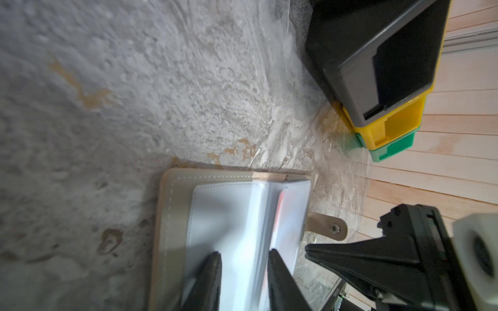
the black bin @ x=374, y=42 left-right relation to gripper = Right
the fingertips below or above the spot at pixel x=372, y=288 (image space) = Above
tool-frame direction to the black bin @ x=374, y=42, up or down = Up
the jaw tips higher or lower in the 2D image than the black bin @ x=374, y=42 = Lower
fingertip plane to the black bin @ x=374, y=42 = 0.06 meters
